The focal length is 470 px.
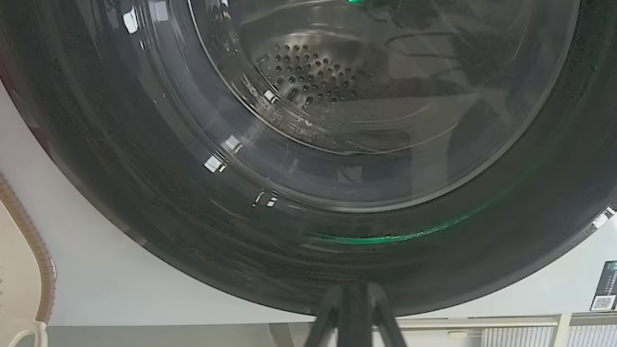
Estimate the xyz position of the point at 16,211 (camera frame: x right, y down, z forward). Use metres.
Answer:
(-0.262, 0.035, 0.436)

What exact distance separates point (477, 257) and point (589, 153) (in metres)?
0.11

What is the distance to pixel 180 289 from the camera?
473 millimetres

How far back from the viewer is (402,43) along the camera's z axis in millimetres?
349

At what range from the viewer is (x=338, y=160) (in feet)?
1.27

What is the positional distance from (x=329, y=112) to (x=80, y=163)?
0.632 ft

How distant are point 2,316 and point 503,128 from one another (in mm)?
473

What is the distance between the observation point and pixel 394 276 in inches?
14.70

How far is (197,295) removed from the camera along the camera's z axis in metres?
0.47

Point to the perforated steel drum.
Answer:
(307, 71)

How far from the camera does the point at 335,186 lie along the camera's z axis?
0.39 meters

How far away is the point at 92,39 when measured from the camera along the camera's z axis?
32.7cm

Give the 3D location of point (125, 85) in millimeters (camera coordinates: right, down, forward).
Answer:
(-127, -61, 343)

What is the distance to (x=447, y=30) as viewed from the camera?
13.26 inches

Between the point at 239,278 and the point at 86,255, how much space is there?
0.17m
